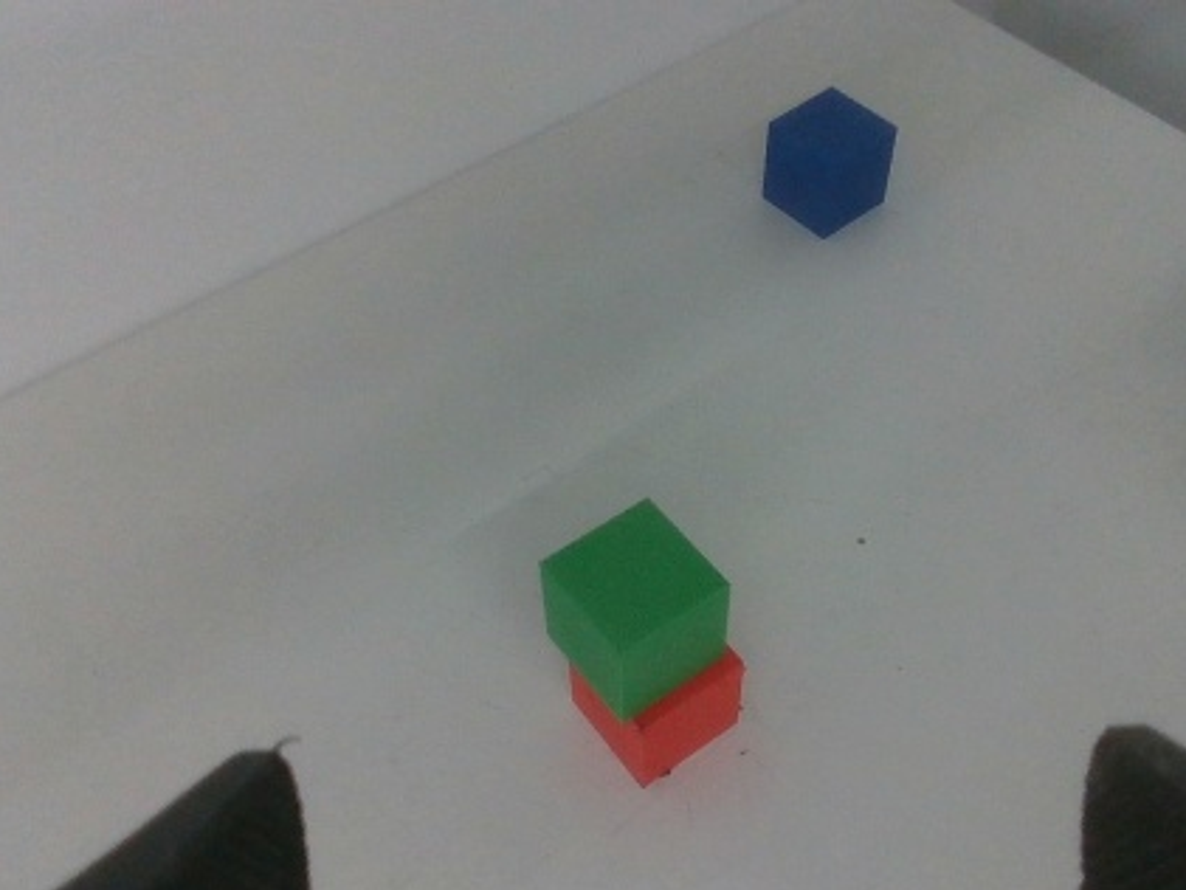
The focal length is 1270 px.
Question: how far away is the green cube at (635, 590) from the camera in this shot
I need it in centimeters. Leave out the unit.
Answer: 44.5

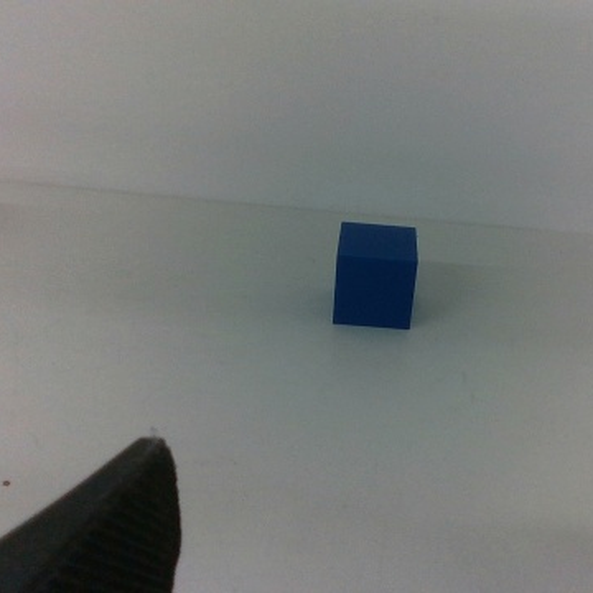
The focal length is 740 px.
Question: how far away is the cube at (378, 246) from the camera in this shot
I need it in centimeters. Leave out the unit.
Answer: 47.7

